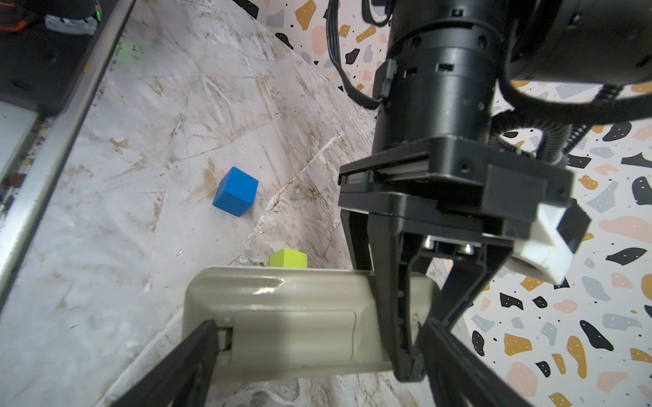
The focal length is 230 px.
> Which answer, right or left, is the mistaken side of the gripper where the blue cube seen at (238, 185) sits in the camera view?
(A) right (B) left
(A)
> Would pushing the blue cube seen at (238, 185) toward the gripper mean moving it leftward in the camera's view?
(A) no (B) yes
(A)
